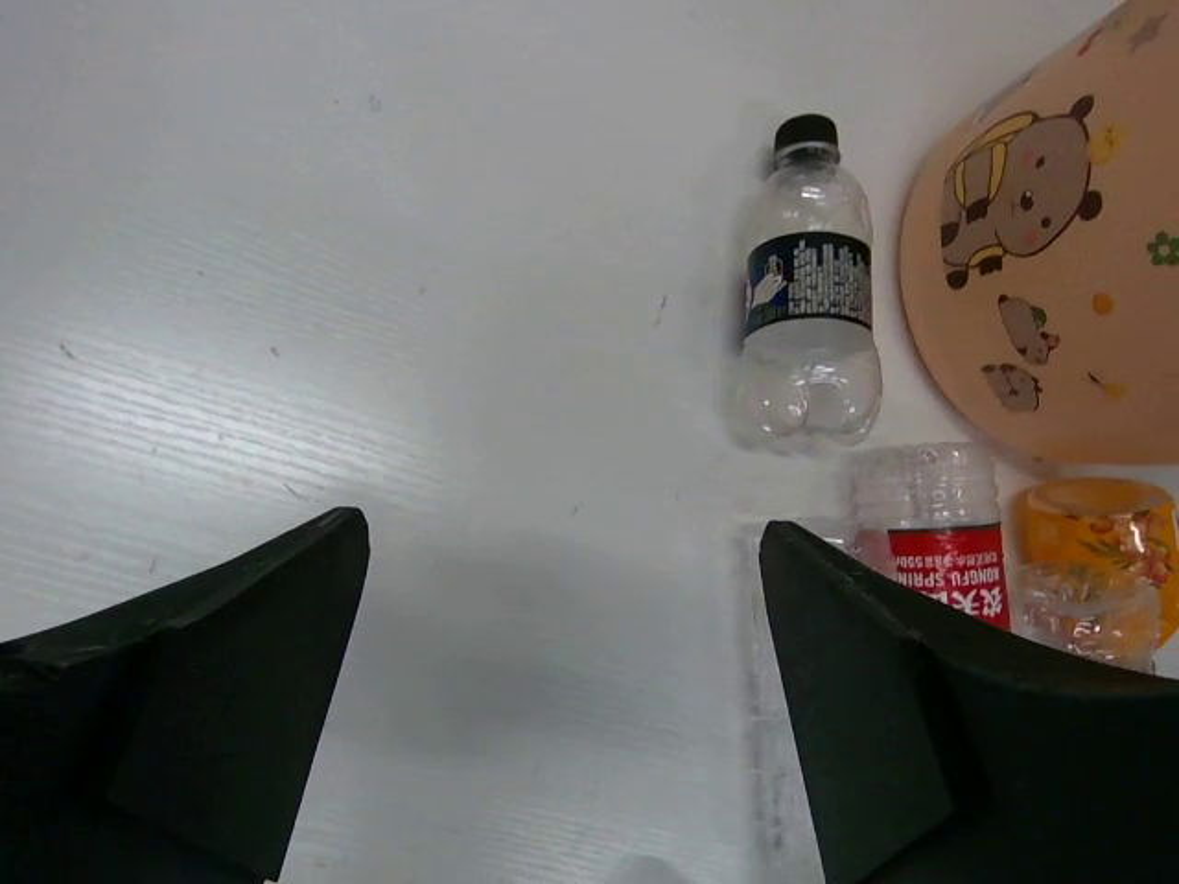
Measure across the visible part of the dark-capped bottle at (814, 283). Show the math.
Real size ≈ 5.3 cm
Edge pixels: (747, 283), (870, 283)
Apparent size = 870 − 747 = 123 px
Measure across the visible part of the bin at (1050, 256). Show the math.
Real size ≈ 18.7 cm
Edge pixels: (1038, 65), (1038, 457)
Apparent size = 457 − 65 = 392 px
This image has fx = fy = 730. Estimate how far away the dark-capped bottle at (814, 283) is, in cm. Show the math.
Distance = focal length × real size / apparent size = 730 × 5.3 / 123 = 31.5 cm
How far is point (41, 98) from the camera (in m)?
0.27
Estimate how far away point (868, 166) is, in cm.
38.7
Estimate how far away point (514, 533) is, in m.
0.31
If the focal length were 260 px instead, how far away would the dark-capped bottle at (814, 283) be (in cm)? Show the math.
Distance = focal length × real size / apparent size = 260 × 5.3 / 123 = 11.2 cm
